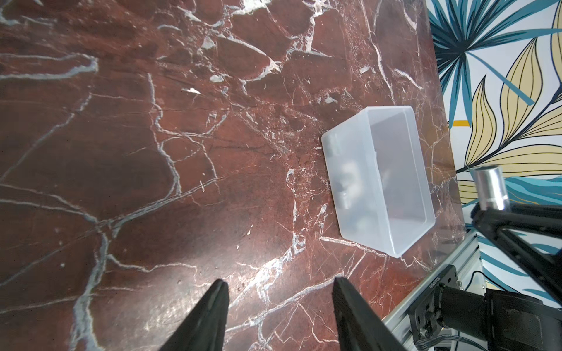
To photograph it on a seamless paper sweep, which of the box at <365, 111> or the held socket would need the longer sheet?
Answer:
the box
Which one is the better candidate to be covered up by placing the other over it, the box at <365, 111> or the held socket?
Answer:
the held socket
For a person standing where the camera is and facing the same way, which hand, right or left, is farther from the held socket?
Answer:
left
